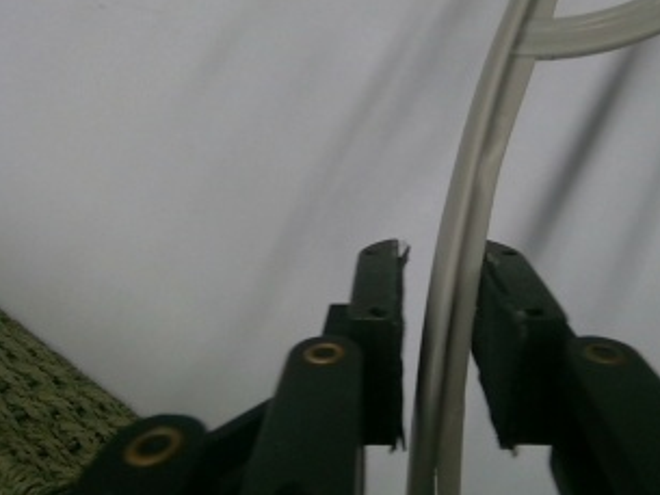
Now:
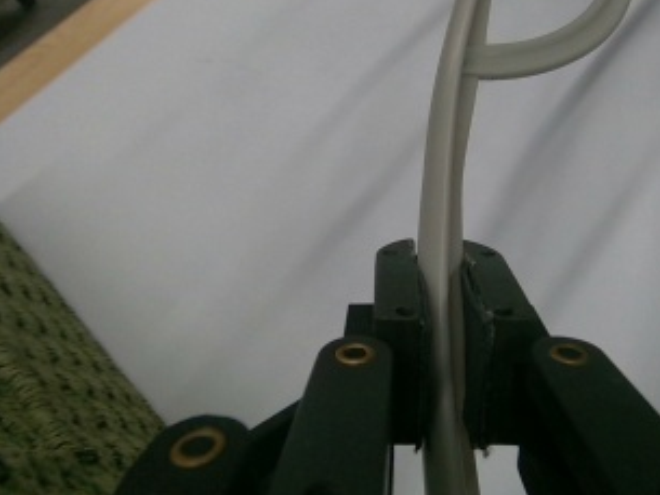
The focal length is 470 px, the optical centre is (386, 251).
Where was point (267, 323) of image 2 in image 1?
[234, 297]
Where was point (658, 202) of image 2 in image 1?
[630, 92]
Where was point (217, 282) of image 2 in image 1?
[170, 263]
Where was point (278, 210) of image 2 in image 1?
[219, 171]
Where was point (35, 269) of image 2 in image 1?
out of view
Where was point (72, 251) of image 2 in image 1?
[0, 258]
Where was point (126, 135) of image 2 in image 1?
[25, 112]
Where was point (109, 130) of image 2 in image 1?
[3, 110]
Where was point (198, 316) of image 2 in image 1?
[158, 304]
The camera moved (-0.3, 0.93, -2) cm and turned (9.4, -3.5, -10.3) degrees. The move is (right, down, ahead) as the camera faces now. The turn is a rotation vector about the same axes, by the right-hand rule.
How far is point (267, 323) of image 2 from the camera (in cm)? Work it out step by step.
In image 1: (234, 297)
Lens distortion: small
With the camera's turn undone = (234, 297) rotated by (-9.4, 3.5, 10.3) degrees = (249, 349)
Disparity in y = 349 - 323 = 26 px
Pixels from centre = 349 - 251 = 98 px
Depth = (focal length × move down - pixels from centre × move ahead) / disparity = (470 × 0.93 - 98 × (-2)) / 26 = (437.1 - (-196)) / 26 = 633.1 / 26 = 24.4 cm
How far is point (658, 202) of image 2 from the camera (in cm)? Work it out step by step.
In image 1: (630, 92)
Lens distortion: small
With the camera's turn undone = (630, 92) rotated by (-9.4, 3.5, 10.3) degrees = (677, 218)
Disparity in x = 677 - 658 = 19 px
Pixels from centre = 677 - 386 = 291 px
Depth = (focal length × move right - pixels from centre × move ahead) / disparity = (470 × (-0.3) - 291 × (-2)) / 19 = (-141 - (-582)) / 19 = 441 / 19 = 23.2 cm
